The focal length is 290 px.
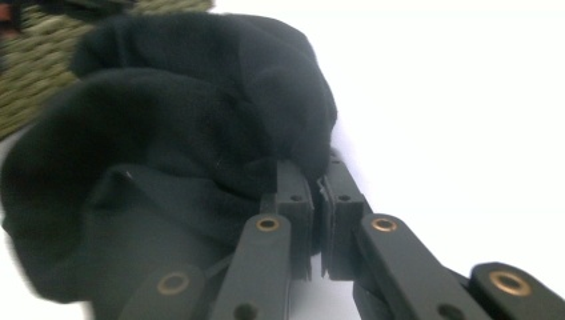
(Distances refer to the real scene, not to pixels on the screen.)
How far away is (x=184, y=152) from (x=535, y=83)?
0.223 m

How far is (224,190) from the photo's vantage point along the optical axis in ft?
0.423

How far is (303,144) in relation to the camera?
0.098m

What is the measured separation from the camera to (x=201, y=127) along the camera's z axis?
0.403 ft

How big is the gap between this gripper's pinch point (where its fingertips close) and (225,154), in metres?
0.037

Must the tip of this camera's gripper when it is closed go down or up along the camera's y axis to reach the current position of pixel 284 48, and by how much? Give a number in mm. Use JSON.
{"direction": "up", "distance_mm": 50}

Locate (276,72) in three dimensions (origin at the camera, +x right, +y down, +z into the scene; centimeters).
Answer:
(-0.2, -3.1, 10.3)

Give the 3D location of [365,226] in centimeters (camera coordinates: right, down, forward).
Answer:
(2.0, 1.6, 7.0)

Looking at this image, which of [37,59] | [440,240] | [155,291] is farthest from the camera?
[37,59]

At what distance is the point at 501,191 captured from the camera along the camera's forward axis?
0.484ft

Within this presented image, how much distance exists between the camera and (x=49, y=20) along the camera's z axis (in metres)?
0.304

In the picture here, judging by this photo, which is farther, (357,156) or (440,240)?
(357,156)

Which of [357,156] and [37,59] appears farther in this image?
[37,59]

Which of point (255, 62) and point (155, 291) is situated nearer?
point (155, 291)

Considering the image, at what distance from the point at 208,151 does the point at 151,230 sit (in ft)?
0.144

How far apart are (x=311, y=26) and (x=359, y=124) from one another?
0.165 meters

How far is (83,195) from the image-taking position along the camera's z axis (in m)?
0.144

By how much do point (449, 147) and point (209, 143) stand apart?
0.457ft

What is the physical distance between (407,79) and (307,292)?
6.76 inches

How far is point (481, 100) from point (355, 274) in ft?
0.562

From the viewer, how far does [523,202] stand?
0.465 feet

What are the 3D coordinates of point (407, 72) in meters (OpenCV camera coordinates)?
(0.098, -0.068, 0.226)

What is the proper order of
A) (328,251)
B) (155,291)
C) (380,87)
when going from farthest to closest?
(380,87) > (328,251) > (155,291)

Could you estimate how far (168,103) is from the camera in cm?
12.2

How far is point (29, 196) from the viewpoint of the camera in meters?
0.134

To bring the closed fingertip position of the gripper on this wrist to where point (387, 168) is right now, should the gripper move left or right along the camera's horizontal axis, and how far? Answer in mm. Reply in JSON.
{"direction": "right", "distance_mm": 54}

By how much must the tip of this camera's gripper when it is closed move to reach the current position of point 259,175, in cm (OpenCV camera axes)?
(-1.9, 0.0, 1.1)
